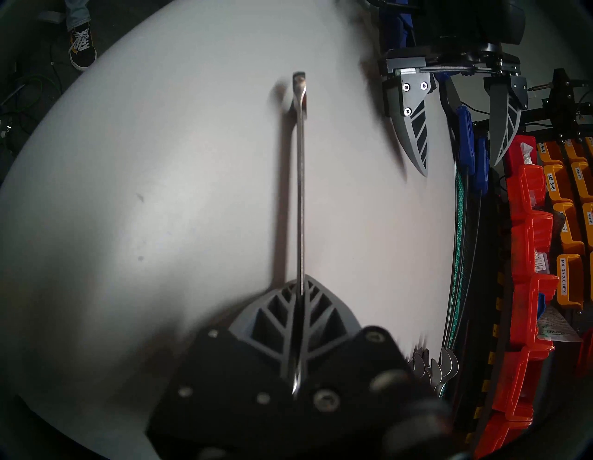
camera depth of the chrome wrench at (300, 180) ... 0.108 meters
camera depth of the spot at pixel (225, 300) ... 0.090 meters
camera depth of the spot at pixel (474, 413) ... 0.361 meters
camera depth of the light-grey worktop at (160, 209) ... 0.077 meters
camera depth of the spot at pixel (210, 277) ... 0.087 meters
camera depth of the spot at pixel (151, 388) ... 0.068 meters
depth reading for the spot at pixel (477, 202) ... 0.377 meters
